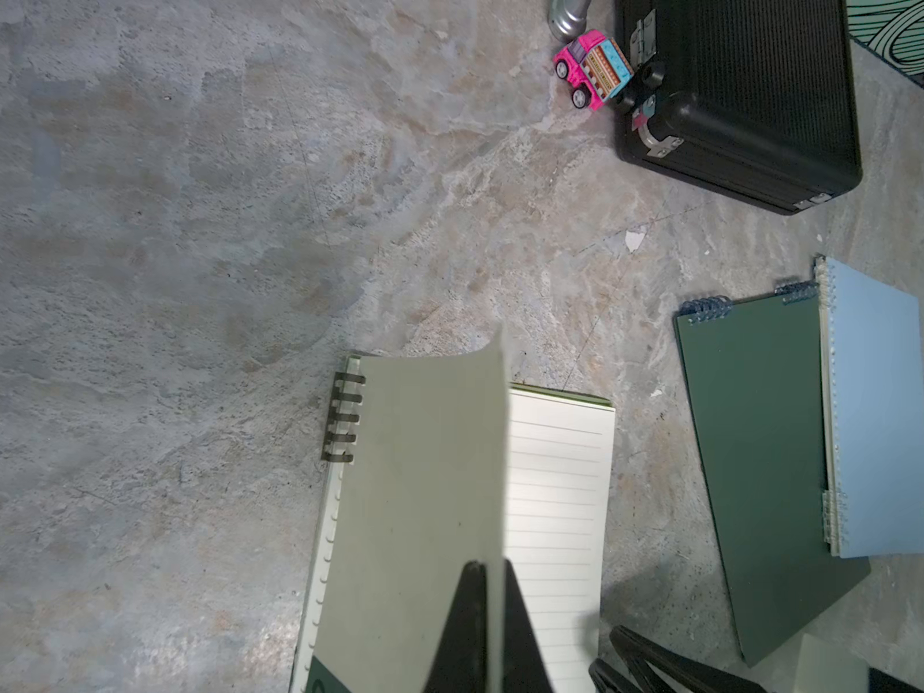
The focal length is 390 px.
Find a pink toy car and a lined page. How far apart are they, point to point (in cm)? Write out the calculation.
Pink toy car: pixel (592, 66), depth ≈ 26.7 cm
Lined page: pixel (561, 431), depth ≈ 26.3 cm
Difference in the image plane ≈ 23.6 cm
Depth difference = 26.7 − 26.3 = 0.4 cm
Distance = √(difference in the image plane² + depth difference²) = √(23.6² + 0.4²) = 23.6 cm
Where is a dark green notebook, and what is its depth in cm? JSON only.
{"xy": [750, 347], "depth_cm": 33.8}
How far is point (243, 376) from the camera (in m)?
0.20
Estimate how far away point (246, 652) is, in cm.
18.7
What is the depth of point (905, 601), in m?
0.39
